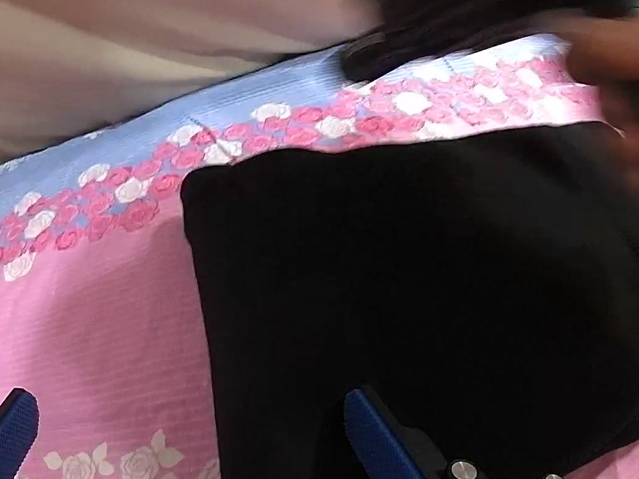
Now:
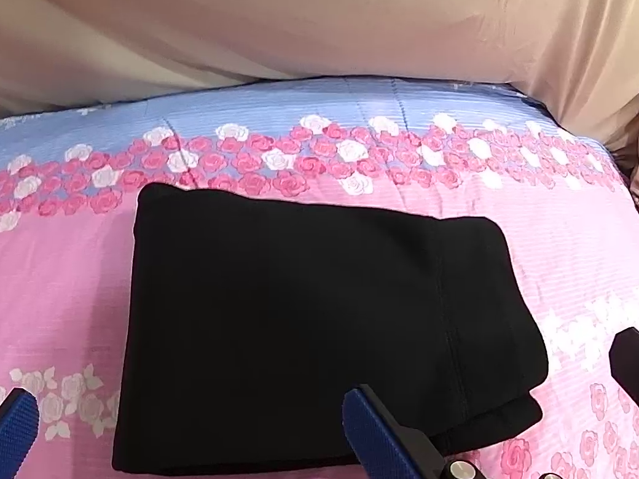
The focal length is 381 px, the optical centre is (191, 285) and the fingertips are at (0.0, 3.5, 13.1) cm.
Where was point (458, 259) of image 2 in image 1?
[601, 165]
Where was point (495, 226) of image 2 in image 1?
[608, 127]
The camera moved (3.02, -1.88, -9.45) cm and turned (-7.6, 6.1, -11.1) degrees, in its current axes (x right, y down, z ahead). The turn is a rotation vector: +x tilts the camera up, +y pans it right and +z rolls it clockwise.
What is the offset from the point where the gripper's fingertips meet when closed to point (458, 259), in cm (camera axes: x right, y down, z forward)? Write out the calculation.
Same point in image 1: (601, 165)
Lens distortion: too large to triangulate
Depth by eye ~ 21.8 cm
Right of the camera ~ 18.6 cm
Down from the camera ~ -1.8 cm
Offset = (right, down, depth) - fingertips = (18.6, -1.8, 21.8) - (0.0, 3.5, 13.1) = (18.6, -5.3, 8.7) cm
Would closing now pinch that exact spot? no
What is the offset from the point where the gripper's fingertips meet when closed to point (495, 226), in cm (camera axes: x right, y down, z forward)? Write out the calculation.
Same point in image 1: (608, 127)
Lens distortion: too large to triangulate
Depth by eye ~ 22.2 cm
Right of the camera ~ 23.5 cm
Down from the camera ~ -4.6 cm
Offset = (right, down, depth) - fingertips = (23.5, -4.6, 22.2) - (0.0, 3.5, 13.1) = (23.5, -8.1, 9.1) cm
Would closing now pinch that exact spot? no
